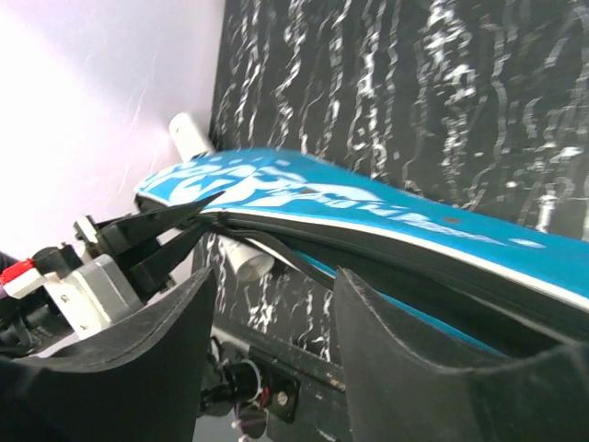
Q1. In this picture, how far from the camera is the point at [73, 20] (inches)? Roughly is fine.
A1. About 27 in.

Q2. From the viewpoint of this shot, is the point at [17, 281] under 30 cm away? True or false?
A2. true

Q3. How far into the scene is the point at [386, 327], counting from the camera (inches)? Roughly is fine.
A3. The depth is 4 in.

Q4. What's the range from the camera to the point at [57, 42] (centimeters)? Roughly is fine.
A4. Around 68 cm.

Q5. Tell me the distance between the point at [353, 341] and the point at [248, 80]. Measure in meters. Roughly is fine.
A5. Estimated: 0.72 m.

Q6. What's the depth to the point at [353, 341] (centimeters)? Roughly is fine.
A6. Depth: 11 cm.

